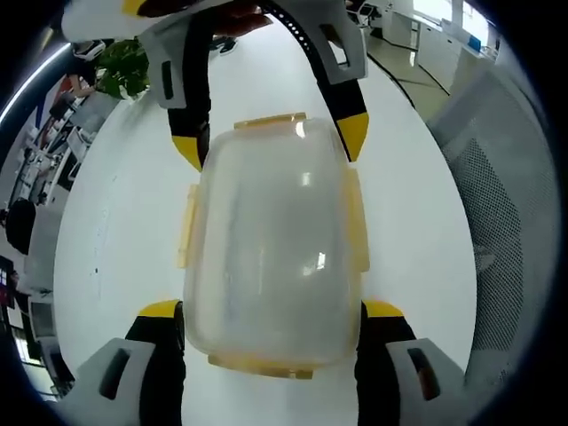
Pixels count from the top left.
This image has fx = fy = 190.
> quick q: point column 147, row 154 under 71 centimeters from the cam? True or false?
true
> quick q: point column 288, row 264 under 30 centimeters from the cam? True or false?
true
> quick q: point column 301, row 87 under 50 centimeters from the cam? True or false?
true
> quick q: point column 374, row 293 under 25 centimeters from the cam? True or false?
true
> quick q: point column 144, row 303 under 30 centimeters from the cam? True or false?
true
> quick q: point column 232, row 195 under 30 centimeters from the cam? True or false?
true
